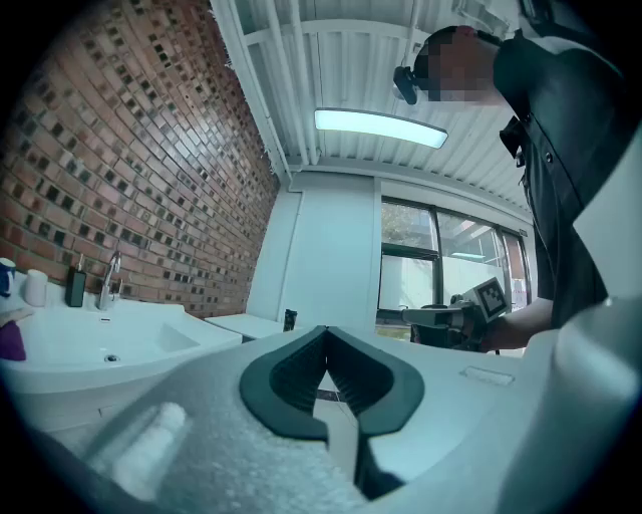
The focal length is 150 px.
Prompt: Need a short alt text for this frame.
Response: Gripper view of a person near a sink

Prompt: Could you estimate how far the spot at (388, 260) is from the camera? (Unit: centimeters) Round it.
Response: 186 cm

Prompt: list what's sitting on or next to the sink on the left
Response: faucet, dark bottle, white cup-like item, purple cloth

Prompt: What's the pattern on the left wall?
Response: It has rows of reddish-brown bricks with scattered darker ones and pale joints.

